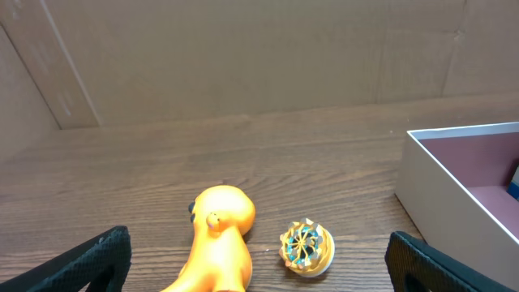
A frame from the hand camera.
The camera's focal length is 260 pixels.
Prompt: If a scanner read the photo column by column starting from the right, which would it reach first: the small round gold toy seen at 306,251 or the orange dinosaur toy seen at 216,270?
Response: the small round gold toy

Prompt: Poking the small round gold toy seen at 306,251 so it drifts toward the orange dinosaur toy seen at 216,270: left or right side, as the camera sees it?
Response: right

